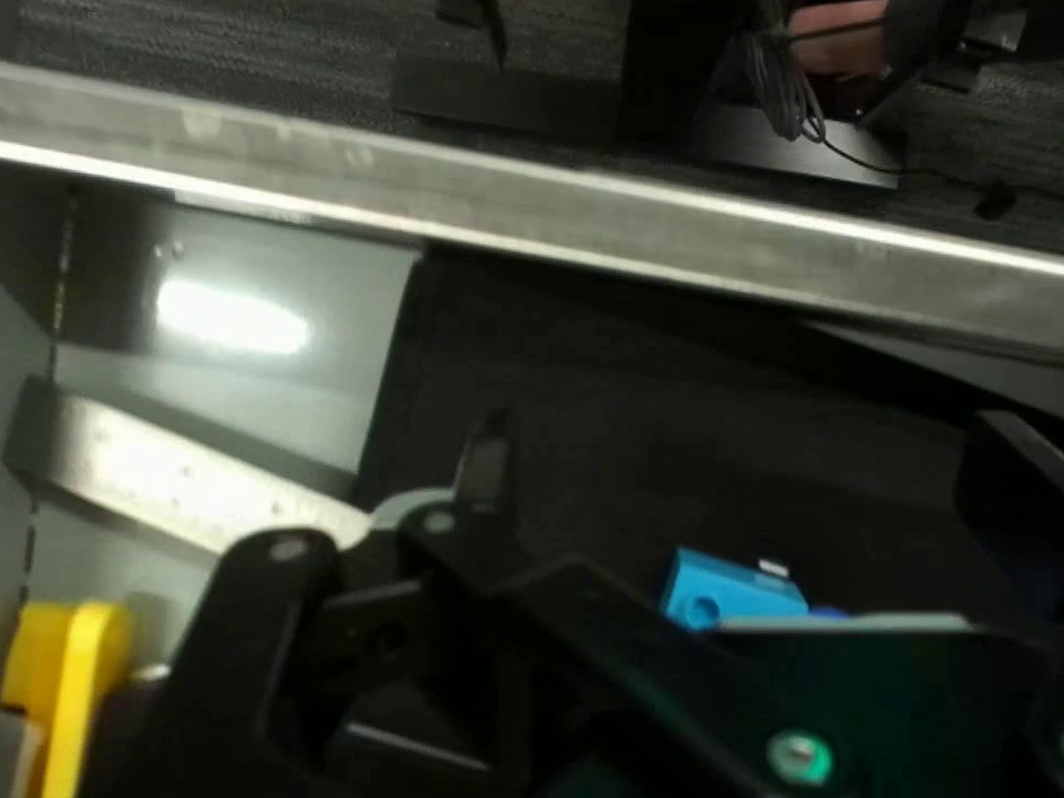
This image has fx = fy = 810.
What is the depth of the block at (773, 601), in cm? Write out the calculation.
True size ≈ 5.3 cm
Edges: (665, 585), (845, 612)
Apparent size = √((845 - 665)² + (612 - 585)²) = 182 px
Depth = focal length × true size / apparent size = 810 × 5.3 / 182 = 23.6 cm
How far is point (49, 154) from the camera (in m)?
0.183
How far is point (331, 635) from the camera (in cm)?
10.8
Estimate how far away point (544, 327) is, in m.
0.226
